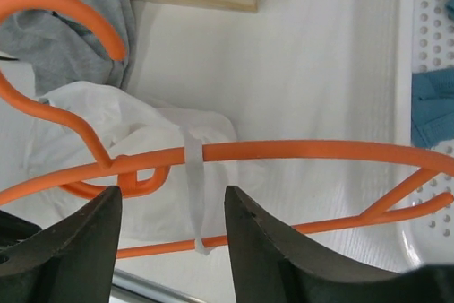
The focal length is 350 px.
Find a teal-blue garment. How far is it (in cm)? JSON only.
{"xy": [441, 90], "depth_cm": 30.4}
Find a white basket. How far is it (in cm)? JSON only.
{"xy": [434, 238], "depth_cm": 30.2}
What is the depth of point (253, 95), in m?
0.360
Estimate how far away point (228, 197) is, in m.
0.137
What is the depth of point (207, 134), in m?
0.359
